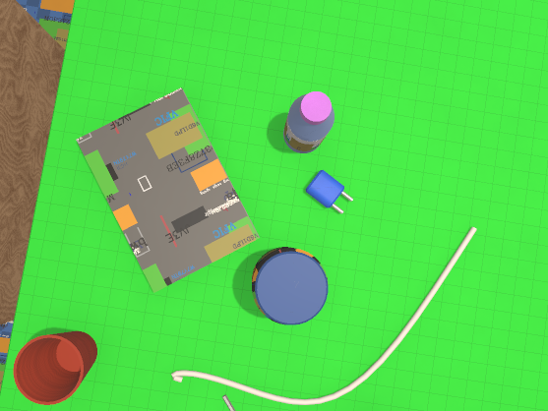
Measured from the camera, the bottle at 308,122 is 0.47 m away.
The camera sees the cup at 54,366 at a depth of 0.54 m.
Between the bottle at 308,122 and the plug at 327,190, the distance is 0.11 m.
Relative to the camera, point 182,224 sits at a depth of 0.55 m.
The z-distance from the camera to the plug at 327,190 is 0.56 m.
